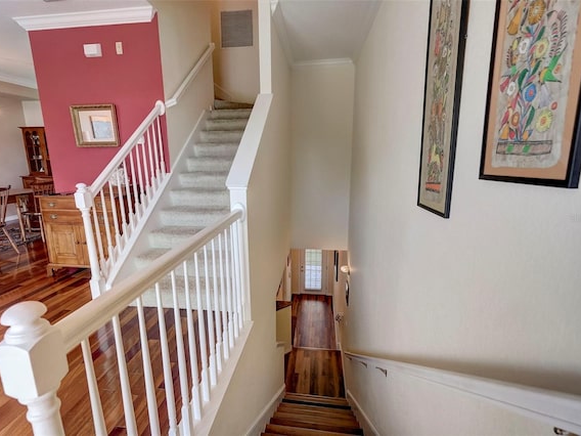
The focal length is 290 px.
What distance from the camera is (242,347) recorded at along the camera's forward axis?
187 cm

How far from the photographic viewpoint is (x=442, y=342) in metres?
1.14

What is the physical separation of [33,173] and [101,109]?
5160mm

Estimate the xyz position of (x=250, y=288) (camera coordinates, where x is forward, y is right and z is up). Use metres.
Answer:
(2.06, -0.29, -0.50)

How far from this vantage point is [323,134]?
429cm

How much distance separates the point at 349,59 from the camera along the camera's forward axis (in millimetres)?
3894

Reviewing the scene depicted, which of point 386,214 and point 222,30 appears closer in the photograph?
point 386,214

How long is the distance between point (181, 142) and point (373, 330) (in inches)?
113

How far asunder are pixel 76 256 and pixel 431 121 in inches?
146

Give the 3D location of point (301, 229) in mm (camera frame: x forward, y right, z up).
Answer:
(4679, 167, -190)

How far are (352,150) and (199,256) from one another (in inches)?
105

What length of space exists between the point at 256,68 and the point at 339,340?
18.3 feet

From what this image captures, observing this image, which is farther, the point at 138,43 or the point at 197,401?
the point at 138,43

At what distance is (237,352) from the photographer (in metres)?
1.80

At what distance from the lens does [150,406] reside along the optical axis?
96 centimetres

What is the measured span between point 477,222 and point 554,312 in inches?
13.3

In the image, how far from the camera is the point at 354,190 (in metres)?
3.81

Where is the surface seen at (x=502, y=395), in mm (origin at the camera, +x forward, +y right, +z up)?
(700, 499, -419)

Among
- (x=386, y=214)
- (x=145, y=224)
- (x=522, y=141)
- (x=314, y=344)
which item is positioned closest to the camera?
(x=522, y=141)

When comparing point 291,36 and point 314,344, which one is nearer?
point 291,36

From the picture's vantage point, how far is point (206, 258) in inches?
55.9

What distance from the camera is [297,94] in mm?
4202

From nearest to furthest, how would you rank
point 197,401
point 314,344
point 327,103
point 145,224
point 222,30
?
point 197,401, point 145,224, point 327,103, point 222,30, point 314,344
